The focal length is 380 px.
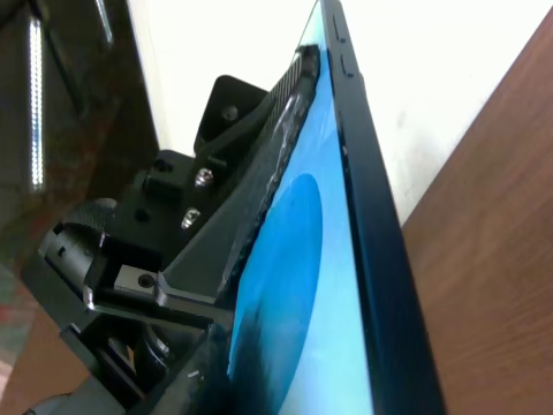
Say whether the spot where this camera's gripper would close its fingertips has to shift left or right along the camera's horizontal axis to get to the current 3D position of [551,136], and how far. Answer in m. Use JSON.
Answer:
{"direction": "right", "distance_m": 0.236}

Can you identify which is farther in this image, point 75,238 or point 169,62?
point 169,62

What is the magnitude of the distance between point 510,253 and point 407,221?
254 millimetres

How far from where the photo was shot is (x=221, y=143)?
137mm

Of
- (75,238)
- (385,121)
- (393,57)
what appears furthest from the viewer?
(385,121)

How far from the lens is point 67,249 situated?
215mm

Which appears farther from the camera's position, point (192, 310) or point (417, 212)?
point (417, 212)

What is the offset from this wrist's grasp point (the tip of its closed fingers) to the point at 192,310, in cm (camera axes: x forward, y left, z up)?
(2.6, 2.7, 0.1)

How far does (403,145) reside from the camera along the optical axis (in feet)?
1.563

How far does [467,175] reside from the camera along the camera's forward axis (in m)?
0.442

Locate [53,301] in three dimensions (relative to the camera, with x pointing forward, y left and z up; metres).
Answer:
(0.212, 0.127, -0.053)

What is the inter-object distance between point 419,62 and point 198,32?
0.226 metres

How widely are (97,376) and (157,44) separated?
317 mm

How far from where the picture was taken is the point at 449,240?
1.549 ft

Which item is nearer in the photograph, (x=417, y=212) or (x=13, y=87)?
(x=417, y=212)

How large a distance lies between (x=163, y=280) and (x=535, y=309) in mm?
336

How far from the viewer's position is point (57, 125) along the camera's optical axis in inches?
72.45

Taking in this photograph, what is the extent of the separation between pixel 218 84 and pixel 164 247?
95 millimetres

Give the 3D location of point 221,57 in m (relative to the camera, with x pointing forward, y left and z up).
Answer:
(0.388, 0.057, 0.157)

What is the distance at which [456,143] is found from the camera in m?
0.469

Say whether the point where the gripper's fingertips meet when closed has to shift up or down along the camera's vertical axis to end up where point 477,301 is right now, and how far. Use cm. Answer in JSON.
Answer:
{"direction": "down", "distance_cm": 6.7}

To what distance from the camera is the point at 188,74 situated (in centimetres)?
40.8

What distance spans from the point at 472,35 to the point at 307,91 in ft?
1.122

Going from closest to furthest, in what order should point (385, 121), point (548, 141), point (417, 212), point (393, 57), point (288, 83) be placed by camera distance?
point (288, 83)
point (548, 141)
point (393, 57)
point (385, 121)
point (417, 212)

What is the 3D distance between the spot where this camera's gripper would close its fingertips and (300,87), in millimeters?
67

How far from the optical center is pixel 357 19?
347 mm

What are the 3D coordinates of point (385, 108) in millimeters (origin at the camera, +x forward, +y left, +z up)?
(431, -126, 114)
